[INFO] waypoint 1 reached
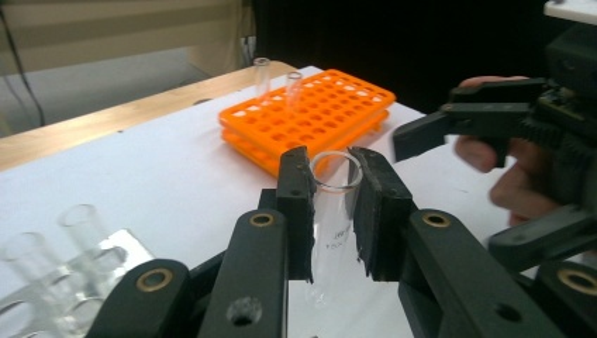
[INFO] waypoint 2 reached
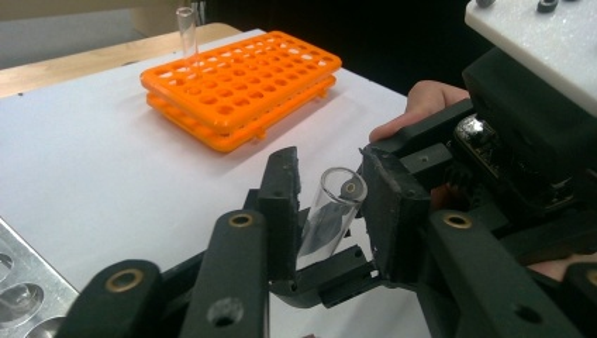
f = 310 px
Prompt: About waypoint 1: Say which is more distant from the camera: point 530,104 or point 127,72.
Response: point 127,72

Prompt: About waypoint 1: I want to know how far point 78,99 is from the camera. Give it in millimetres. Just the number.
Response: 1686

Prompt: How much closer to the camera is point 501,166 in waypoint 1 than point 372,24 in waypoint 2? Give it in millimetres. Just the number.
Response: 803

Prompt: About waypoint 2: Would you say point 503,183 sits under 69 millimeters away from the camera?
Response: no

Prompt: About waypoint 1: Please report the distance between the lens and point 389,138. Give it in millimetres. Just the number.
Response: 449

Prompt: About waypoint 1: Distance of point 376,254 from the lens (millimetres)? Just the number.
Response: 85

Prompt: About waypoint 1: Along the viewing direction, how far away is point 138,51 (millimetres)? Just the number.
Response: 1460

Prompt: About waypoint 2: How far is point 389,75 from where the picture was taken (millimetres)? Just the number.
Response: 1023

